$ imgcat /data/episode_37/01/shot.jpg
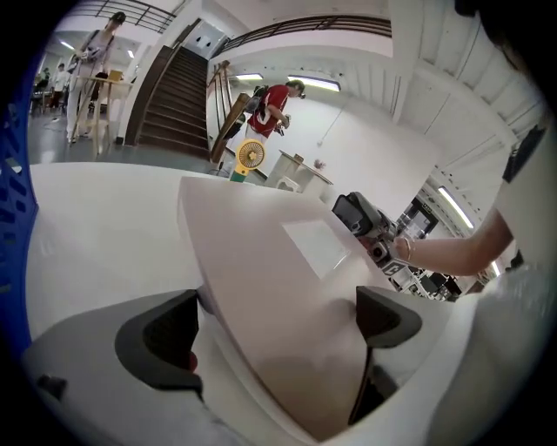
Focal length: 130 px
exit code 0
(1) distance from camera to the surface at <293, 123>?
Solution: 2.51 m
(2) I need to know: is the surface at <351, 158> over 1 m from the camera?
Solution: Yes
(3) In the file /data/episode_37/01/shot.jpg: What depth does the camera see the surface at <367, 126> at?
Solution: 1.78 m
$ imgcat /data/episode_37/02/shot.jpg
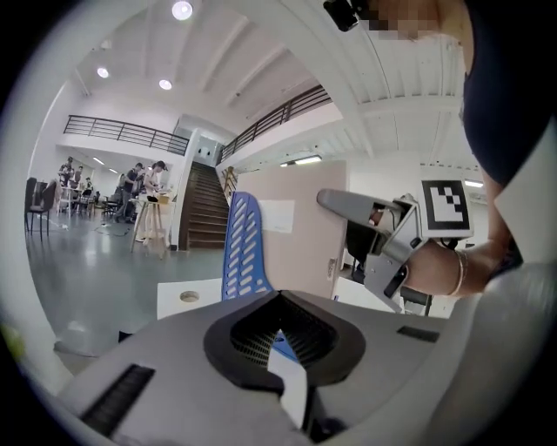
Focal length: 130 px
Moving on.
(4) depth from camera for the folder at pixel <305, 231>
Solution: 0.20 m
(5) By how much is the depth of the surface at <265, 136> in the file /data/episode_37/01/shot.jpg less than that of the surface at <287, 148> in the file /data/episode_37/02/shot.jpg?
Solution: 1.60 m
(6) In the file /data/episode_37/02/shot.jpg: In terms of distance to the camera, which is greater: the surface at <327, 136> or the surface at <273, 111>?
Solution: The surface at <273, 111>
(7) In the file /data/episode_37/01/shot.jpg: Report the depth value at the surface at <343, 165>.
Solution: 2.12 m
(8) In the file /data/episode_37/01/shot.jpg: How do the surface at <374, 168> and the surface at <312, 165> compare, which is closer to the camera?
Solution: The surface at <374, 168>
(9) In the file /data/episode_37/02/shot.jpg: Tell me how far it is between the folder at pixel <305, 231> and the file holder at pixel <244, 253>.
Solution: 0.14 m
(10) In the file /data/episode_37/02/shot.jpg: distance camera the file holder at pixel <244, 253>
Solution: 0.27 m
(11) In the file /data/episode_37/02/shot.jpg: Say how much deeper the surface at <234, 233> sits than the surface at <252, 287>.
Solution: 0.05 m
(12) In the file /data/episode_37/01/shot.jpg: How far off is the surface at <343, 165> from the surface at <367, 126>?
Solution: 0.89 m
